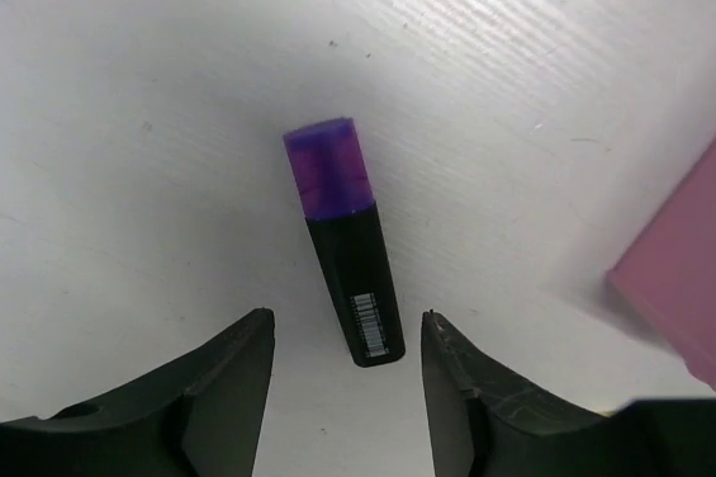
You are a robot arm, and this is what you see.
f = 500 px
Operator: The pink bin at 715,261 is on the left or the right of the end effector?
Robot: right
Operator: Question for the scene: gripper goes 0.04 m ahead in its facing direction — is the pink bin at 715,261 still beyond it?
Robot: no
